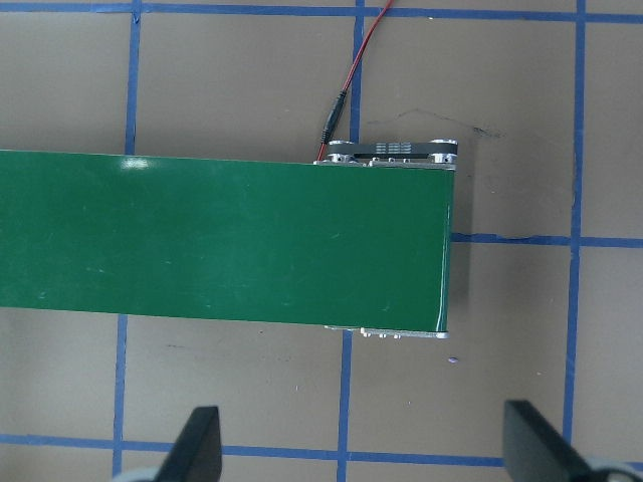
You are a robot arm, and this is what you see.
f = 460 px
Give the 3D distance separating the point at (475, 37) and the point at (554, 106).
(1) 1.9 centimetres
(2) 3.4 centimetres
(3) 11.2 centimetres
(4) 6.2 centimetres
(3) 11.2 centimetres
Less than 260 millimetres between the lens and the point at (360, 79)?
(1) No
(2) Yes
(1) No
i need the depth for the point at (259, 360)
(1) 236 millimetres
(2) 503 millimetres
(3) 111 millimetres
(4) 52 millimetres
(2) 503 millimetres
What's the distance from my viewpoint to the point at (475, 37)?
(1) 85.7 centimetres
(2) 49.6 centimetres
(2) 49.6 centimetres
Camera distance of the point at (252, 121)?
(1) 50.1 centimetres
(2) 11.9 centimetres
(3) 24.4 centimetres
(1) 50.1 centimetres
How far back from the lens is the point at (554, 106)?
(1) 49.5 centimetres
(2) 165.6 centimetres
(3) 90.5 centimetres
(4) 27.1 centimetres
(1) 49.5 centimetres
